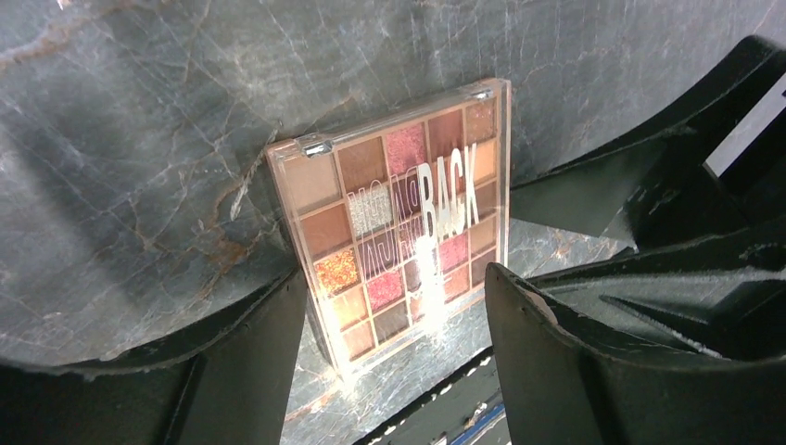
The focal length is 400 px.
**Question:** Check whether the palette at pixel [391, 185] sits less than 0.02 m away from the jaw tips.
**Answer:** No.

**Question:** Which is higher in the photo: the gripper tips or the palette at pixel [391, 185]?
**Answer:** The palette at pixel [391, 185].

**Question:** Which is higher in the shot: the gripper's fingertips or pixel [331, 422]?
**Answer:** The gripper's fingertips.

